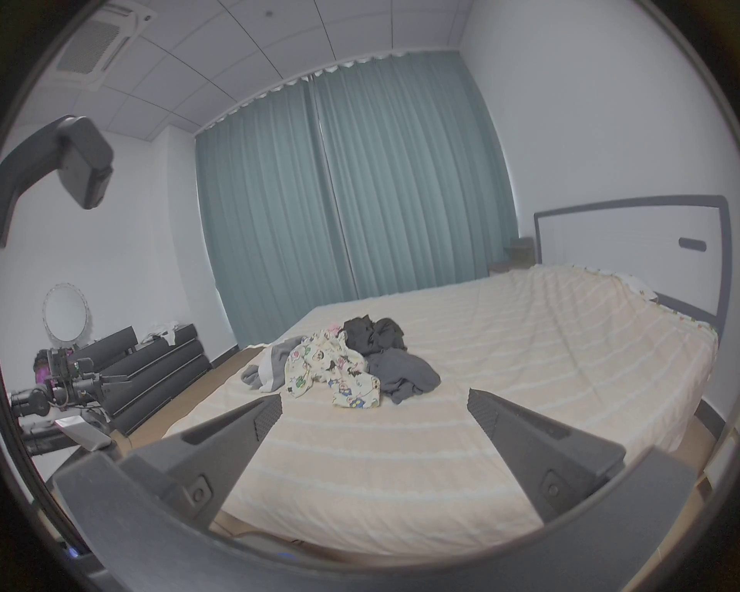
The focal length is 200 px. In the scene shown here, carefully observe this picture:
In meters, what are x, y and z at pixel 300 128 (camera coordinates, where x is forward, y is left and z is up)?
(1.552, 0.678, 1.656)

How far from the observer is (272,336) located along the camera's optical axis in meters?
2.185

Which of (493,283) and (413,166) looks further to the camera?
(413,166)

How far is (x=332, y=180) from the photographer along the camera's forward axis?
1665 mm

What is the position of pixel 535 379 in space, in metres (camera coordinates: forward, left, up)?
(0.369, -0.398, -0.200)

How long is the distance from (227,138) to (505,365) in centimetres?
306.5

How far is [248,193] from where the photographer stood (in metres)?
1.769

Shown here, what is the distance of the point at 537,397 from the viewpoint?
323 millimetres

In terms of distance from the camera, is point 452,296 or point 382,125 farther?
point 382,125

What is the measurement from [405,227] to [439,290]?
690 millimetres

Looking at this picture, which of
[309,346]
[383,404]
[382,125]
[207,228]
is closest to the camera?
[383,404]

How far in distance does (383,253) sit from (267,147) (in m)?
1.657

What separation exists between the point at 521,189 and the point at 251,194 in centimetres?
260.7

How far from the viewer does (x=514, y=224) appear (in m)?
1.584

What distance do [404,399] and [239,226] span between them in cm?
229.3

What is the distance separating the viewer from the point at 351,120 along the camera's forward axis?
150.0 cm

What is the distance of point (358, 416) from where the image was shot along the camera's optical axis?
1.426 ft

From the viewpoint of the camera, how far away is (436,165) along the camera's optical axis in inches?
60.90

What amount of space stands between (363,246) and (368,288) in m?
0.393

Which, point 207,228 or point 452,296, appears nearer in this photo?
point 452,296

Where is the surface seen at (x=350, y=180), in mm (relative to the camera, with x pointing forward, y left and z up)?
(1653, 171, 1039)

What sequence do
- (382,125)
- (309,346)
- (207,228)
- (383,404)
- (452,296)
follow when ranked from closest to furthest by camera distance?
(383,404) < (309,346) < (452,296) < (382,125) < (207,228)

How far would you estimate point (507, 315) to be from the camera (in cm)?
74.4
